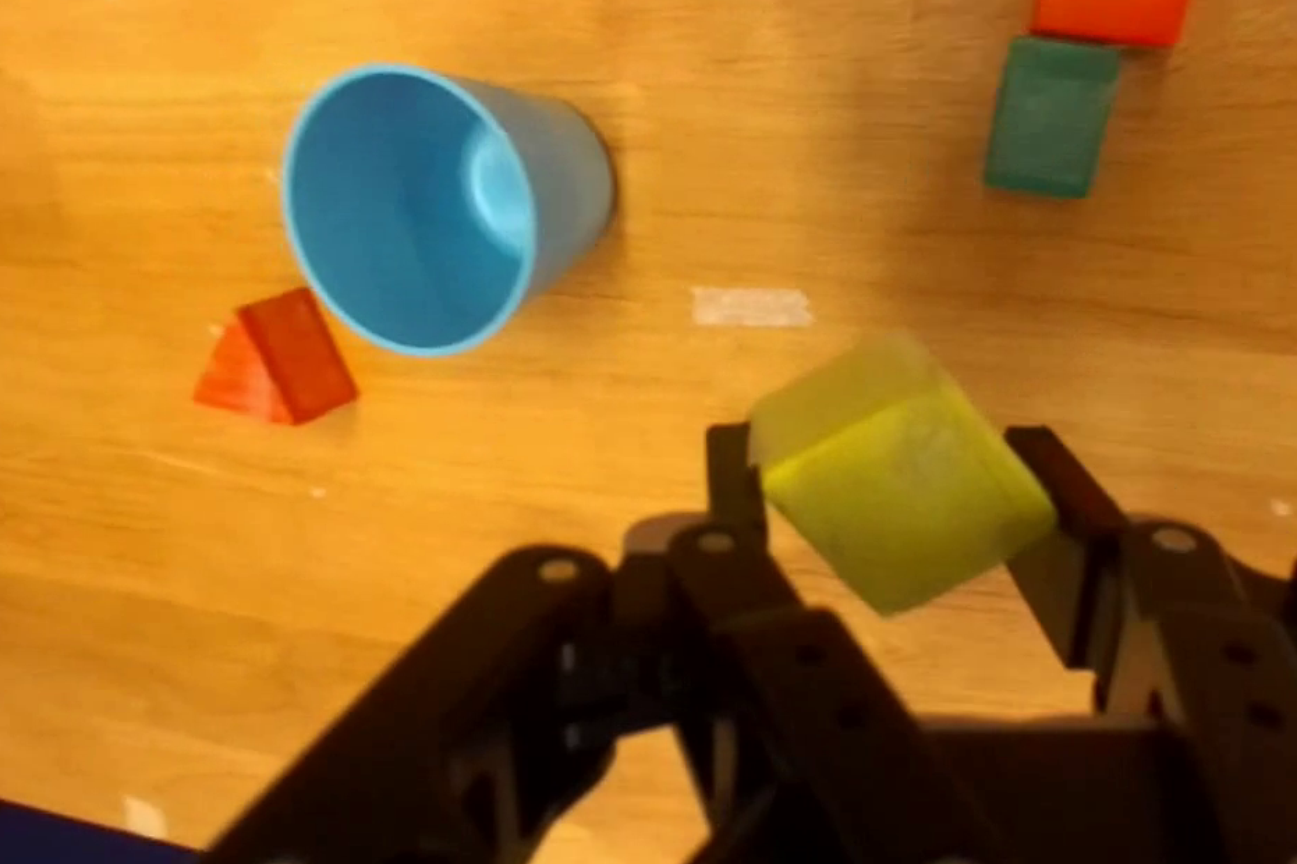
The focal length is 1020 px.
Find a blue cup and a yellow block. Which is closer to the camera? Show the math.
Blue cup: pixel (428, 211), depth: about 33.2 cm
Yellow block: pixel (914, 492), depth: about 14.5 cm
Depths: 14.5 < 33.2
Closer to the camera: yellow block
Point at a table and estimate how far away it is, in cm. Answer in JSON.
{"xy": [443, 535], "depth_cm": 42.0}
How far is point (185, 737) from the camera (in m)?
0.511
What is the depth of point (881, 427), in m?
0.142
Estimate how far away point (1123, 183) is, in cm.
30.1
